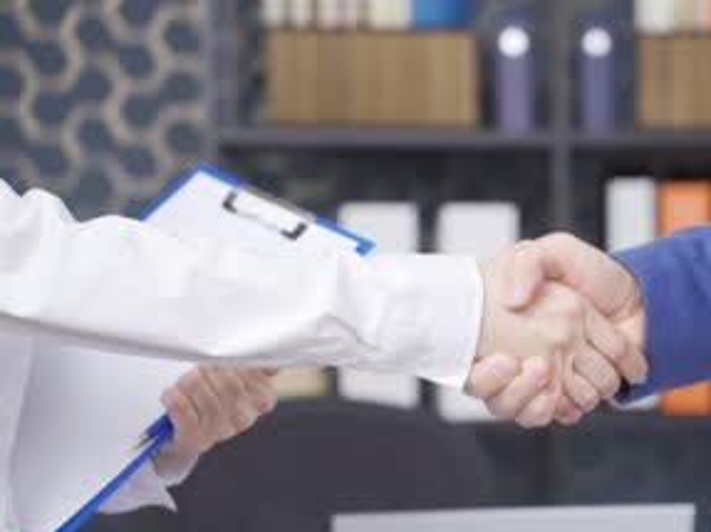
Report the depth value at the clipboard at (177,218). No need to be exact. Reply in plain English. Somewhere near 1.6m.
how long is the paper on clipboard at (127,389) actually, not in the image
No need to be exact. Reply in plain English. It's about 0.3m long.
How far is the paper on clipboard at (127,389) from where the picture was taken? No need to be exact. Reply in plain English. Its depth is about 1.6m.
